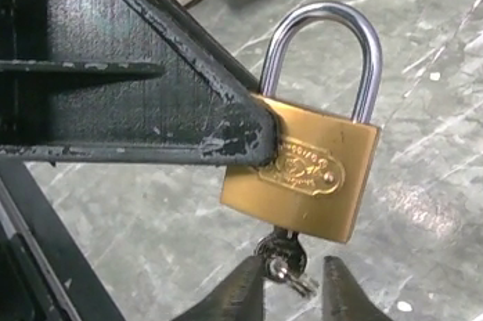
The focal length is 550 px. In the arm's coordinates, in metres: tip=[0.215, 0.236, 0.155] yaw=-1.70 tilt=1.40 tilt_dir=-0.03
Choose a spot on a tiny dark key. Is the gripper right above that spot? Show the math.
Tiny dark key: at (285, 263)
Where the gripper would land: (292, 268)
Gap right in the picture ≈ 0.000 m
Gap up in the picture ≈ 0.001 m
Picture right, in the arm's axes = (cos(yaw), sin(yaw)) = (cos(-1.70), sin(-1.70)) = (-0.129, -0.992)
Picture up, in the arm's axes = (-sin(yaw), cos(yaw)) = (0.992, -0.129)
Move = gap right · picture right + gap up · picture up = 0.000 · (-0.129, -0.992) + 0.001 · (0.992, -0.129) = (0.001, 0.000) m
Target = tip + move = (0.215, 0.236) + (0.001, 0.000) = (0.216, 0.236) m
Length of the move = √(0.001² + 0.000²) = 0.001 m
Lined up (within 0.02 m)? 0.001 < 0.02, so yes
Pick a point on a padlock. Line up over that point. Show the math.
Padlock: at (299, 177)
Where the gripper would land: (292, 268)
Gap right in the picture ≈ 0.014 m
Gap up in the picture ≈ 0.016 m
Picture right, in the arm's axes = (cos(yaw), sin(yaw)) = (cos(-1.70), sin(-1.70)) = (-0.129, -0.992)
Picture up, in the arm's axes = (-sin(yaw), cos(yaw)) = (0.992, -0.129)
Move = gap right · picture right + gap up · picture up = 0.014 · (-0.129, -0.992) + 0.016 · (0.992, -0.129) = (0.014, -0.016) m
Target = tip + move = (0.215, 0.236) + (0.014, -0.016) = (0.229, 0.220) m
Length of the move = √(0.014² + (-0.016)²) = 0.021 m
Lined up already (within 0.02 m)? 0.021 ≥ 0.02, so no
